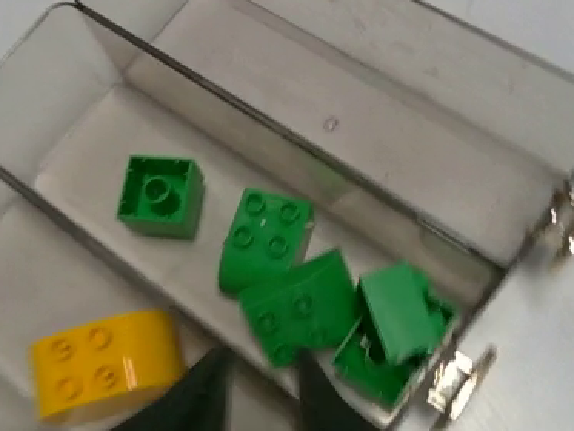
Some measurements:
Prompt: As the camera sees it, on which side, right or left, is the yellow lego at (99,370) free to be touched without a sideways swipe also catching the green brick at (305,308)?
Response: left

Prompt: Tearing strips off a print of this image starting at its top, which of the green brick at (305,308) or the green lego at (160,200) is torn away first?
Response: the green lego

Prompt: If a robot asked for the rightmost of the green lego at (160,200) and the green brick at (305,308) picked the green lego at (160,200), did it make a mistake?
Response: yes

